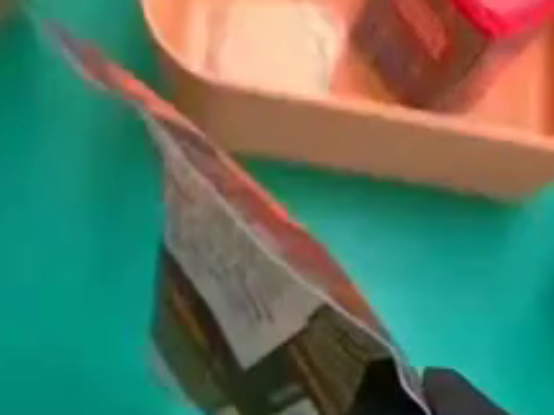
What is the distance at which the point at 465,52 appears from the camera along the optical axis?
335mm

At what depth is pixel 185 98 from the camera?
0.322 m

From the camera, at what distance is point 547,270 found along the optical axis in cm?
37.2

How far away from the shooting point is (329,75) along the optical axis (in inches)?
15.37

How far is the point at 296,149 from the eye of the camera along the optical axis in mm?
345

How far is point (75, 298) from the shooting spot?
0.333m

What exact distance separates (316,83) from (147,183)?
0.092m

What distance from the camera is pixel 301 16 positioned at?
401 millimetres

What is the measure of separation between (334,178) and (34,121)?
0.428 feet

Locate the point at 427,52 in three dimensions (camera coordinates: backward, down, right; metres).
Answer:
(-0.355, -0.066, 0.065)

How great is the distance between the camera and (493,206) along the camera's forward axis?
0.380 meters

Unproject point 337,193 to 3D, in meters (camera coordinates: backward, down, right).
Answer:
(-0.370, -0.006, 0.028)

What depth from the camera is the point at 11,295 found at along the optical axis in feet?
1.081

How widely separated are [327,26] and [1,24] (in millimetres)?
145

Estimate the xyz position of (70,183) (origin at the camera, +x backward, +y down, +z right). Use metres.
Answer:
(-0.351, -0.010, -0.085)
